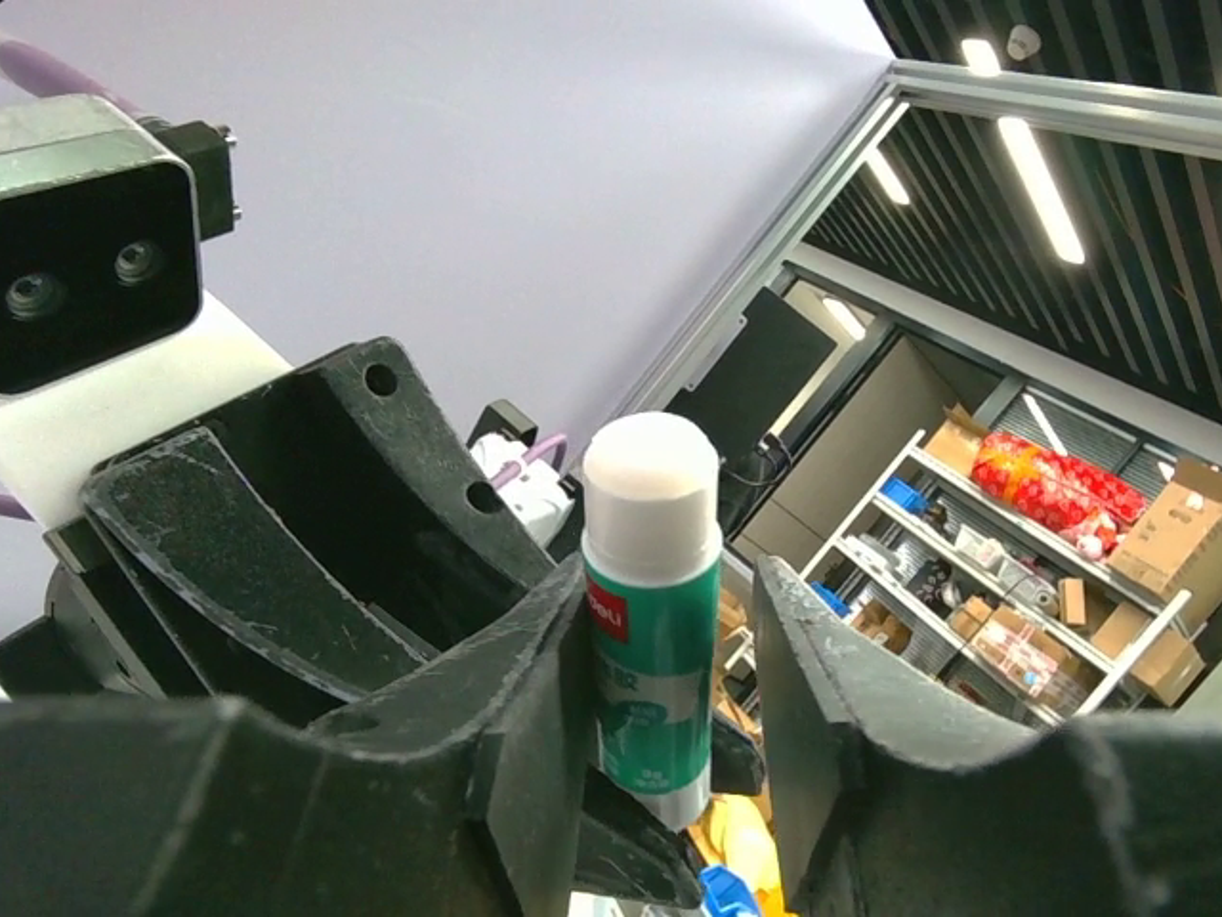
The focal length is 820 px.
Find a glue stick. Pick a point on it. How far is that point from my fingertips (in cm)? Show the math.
Where the fingertips would meet: at (673, 571), depth ~ 14.9 cm
Glue stick: at (650, 467), depth ~ 10.3 cm
Ahead = object depth - fingertip depth = 10.3 - 14.9 = -4.6 cm
Right of the fingertips ~ -0.2 cm
Down from the fingertips ~ -1.9 cm
Straight-line distance = sqrt(ahead**2 + right**2 + down**2) = sqrt((-4.6)**2 + (-0.2)**2 + (-1.9)**2) = 5.0 cm
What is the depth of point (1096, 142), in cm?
282.7
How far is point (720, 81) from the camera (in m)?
0.779
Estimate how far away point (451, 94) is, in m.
0.665
